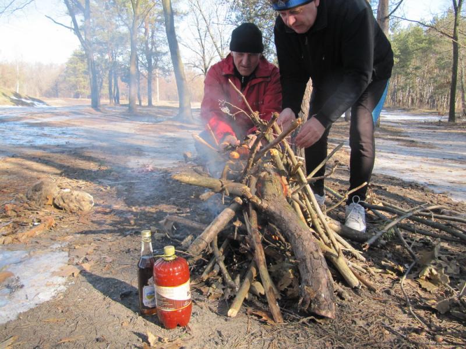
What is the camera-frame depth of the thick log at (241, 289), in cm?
172.8
